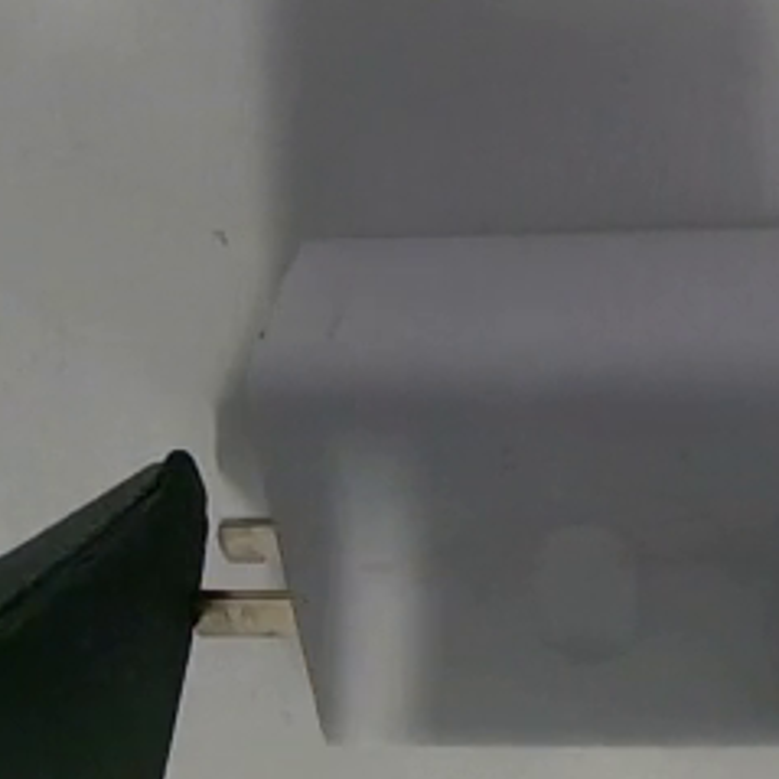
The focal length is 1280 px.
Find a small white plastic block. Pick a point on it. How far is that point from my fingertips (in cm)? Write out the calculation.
Where the fingertips would meet: at (508, 502), depth: about 14.9 cm
Small white plastic block: at (552, 454), depth: about 11.6 cm
Ahead = object depth - fingertip depth = 11.6 - 14.9 = -3.3 cm
Right of the fingertips: about 0.5 cm
Down from the fingertips: about -0.8 cm
Total distance = sqrt(ahead^2 + right^2 + down^2) = sqrt((-3.3)^2 + 0.5^2 + (-0.8)^2) = 3.4 cm
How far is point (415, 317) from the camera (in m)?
0.121
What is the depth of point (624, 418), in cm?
11.4
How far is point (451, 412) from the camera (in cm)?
11.5
